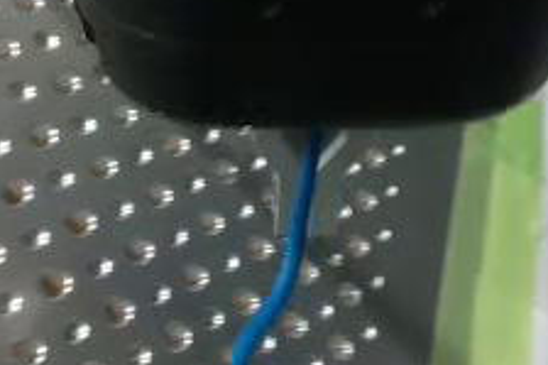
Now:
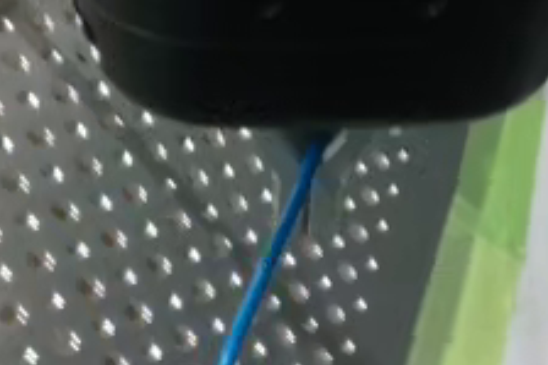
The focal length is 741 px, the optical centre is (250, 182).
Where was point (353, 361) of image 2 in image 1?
[383, 296]
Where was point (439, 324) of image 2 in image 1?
[467, 252]
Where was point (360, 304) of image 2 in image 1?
[385, 234]
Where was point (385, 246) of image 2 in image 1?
[403, 170]
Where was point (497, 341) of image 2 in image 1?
[528, 268]
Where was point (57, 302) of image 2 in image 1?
[44, 243]
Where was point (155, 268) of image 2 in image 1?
[154, 201]
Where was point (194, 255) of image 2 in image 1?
[197, 186]
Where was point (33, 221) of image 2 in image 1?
[5, 149]
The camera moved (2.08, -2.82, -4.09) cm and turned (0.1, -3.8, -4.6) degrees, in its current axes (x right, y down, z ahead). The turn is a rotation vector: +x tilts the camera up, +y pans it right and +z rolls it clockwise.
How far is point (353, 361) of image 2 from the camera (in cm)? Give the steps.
Same point in image 1: (383, 296)
Lens distortion: small
Without the rotation = (383, 296) rotated by (-0.1, 3.8, 4.6) degrees = (425, 311)
Shift in x = 425 − 353 = 72 px
Pixels from centre = 425 − 250 = 175 px
Depth = (focal length × move right − pixels from centre × move ahead) ÷ shift = (741 × 2.08 − 175 × (-4.09)) ÷ 72 = (1541.28 − (-715.75)) ÷ 72 = 2257.03 ÷ 72 = 31.3 cm
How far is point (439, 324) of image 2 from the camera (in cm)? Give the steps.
Same point in image 1: (467, 252)
Lens distortion: small
Without the rotation = (467, 252) rotated by (-0.1, 3.8, 4.6) degrees = (515, 274)
Shift in x = 515 − 439 = 76 px
Pixels from centre = 515 − 250 = 265 px
Depth = (focal length × move right − pixels from centre × move ahead) ÷ shift = (741 × 2.08 − 265 × (-4.09)) ÷ 76 = (1541.28 − (-1083.85)) ÷ 76 = 2625.13 ÷ 76 = 34.5 cm
